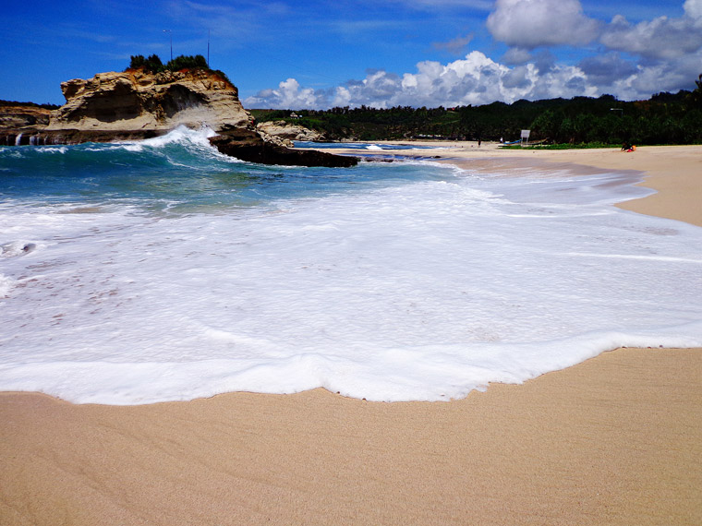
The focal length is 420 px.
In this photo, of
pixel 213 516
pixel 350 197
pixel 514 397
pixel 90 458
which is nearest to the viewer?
pixel 213 516

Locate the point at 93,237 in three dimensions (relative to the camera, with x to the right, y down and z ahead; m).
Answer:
(-3.77, -0.37, 6.19)

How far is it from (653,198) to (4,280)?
11432mm

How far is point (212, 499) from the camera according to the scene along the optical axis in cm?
160

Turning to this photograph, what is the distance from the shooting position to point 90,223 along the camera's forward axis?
23.8 feet

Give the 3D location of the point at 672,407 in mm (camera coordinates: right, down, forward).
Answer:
(1633, 734, 2145)

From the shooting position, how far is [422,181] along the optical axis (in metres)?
16.7

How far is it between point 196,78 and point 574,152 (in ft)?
101

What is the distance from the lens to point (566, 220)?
7.26m

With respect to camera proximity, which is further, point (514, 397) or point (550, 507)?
point (514, 397)

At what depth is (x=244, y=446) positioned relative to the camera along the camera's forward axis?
6.18ft

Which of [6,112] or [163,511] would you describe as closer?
[163,511]

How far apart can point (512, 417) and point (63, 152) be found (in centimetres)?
2305

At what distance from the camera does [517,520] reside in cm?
150

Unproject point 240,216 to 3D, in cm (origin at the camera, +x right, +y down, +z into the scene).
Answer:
(-209, -88, 800)

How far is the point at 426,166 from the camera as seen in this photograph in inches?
1052

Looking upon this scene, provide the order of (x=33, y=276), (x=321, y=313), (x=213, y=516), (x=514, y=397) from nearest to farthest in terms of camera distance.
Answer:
1. (x=213, y=516)
2. (x=514, y=397)
3. (x=321, y=313)
4. (x=33, y=276)

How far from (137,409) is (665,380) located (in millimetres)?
2894

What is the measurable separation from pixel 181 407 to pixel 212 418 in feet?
0.74

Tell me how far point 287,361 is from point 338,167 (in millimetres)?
21836

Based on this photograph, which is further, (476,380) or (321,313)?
(321,313)

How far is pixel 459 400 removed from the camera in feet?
7.40

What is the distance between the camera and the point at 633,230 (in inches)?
249
